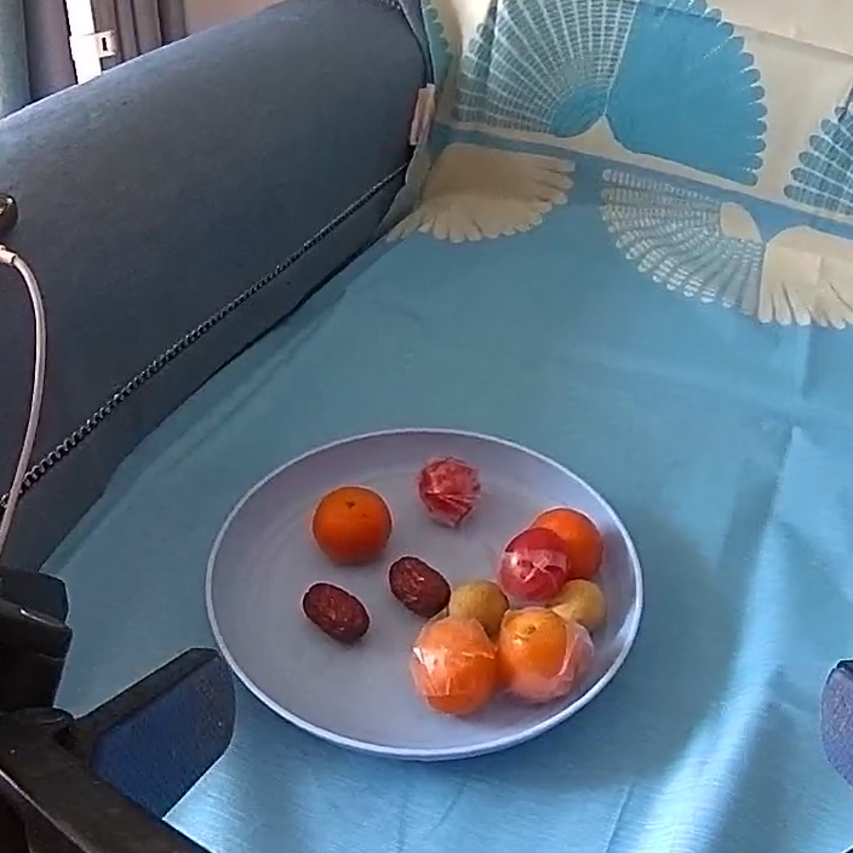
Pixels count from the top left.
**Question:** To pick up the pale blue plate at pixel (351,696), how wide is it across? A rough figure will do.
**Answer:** 20cm

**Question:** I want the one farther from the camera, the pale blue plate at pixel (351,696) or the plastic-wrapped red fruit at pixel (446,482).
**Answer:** the plastic-wrapped red fruit

